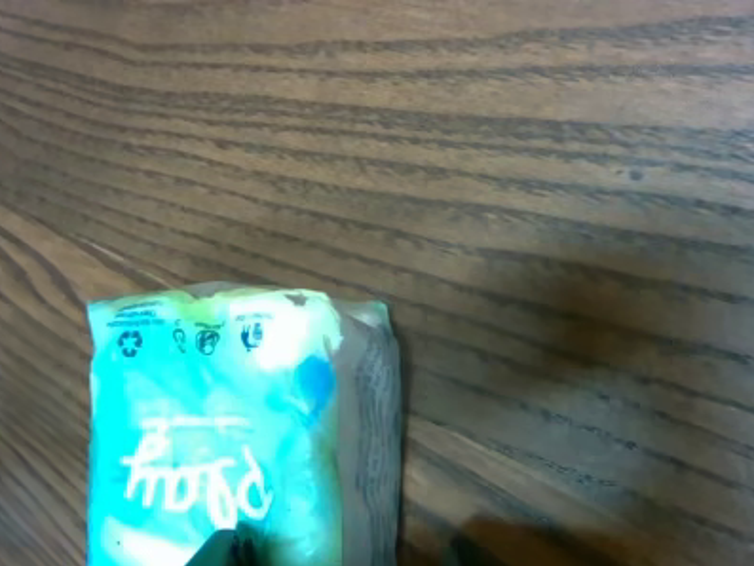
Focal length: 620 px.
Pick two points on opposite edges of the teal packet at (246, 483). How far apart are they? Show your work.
True span ≈ 5.2 cm
Endpoints: (91, 482), (398, 484)
Span in the image = √((398 − 91)² + (484 − 482)²) = 307 px
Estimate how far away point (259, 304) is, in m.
0.09
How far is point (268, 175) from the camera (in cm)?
13.0
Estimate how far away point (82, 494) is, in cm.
14.7
